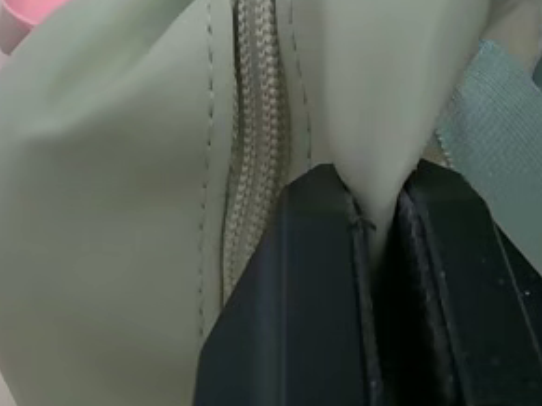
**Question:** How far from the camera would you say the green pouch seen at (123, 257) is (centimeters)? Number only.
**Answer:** 11.9

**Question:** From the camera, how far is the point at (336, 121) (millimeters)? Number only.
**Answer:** 96

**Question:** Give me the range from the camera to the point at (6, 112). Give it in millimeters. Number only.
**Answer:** 120

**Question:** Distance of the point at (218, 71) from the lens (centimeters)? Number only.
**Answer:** 10.5

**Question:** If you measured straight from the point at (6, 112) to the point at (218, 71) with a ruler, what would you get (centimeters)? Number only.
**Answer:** 3.9

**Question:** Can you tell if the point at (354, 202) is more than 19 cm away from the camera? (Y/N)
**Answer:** N

